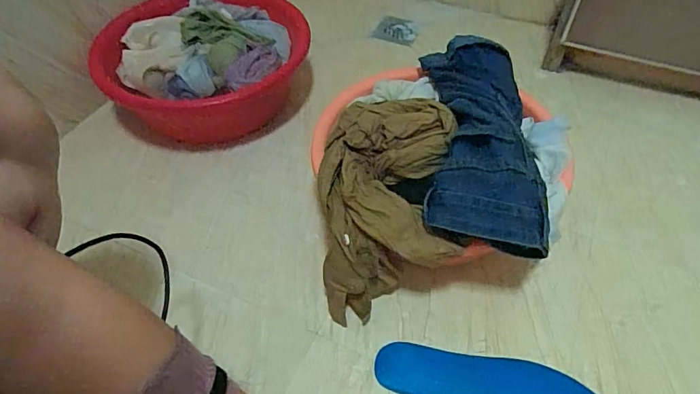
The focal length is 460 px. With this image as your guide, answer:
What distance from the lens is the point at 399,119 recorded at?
1.774 feet

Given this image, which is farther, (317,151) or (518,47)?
(518,47)

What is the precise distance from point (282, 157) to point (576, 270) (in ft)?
1.60

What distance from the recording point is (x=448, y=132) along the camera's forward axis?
54.3 cm

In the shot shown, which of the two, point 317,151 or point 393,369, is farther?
point 317,151

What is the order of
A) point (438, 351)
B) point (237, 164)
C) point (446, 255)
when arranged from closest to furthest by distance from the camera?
point (446, 255) < point (438, 351) < point (237, 164)

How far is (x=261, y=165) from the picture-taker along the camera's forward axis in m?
0.79

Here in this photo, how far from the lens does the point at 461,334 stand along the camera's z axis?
58.2cm

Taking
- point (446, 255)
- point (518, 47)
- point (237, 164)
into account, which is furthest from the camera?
point (518, 47)

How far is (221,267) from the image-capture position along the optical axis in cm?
65.6

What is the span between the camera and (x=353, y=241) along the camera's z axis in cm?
54.2

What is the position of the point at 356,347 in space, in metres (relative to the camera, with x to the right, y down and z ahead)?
(0.008, 0.188, 0.574)

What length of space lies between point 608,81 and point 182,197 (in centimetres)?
80.4

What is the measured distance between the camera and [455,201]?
502mm

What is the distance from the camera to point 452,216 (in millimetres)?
497

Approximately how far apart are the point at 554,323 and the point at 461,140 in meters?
0.27

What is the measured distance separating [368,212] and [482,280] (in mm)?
216

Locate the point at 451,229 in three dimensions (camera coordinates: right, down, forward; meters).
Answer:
(0.110, 0.035, 0.495)

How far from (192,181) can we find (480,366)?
52.7 centimetres

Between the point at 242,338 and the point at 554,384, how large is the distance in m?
0.38

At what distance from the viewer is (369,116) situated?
21.68 inches

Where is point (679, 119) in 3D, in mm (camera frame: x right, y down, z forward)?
(573, -134, 798)

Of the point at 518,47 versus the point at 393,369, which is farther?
the point at 518,47
